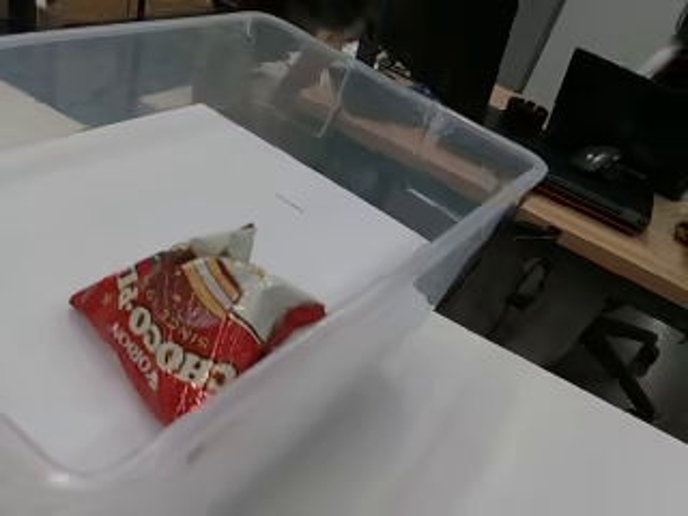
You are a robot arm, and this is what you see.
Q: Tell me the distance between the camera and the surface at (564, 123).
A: Approximately 1.173 meters.
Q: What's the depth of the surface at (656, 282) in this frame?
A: Approximately 0.959 meters.
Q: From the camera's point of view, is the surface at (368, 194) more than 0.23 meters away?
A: Yes.
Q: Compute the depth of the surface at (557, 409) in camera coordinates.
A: Approximately 0.564 meters.
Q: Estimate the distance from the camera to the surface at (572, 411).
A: Approximately 0.568 meters.
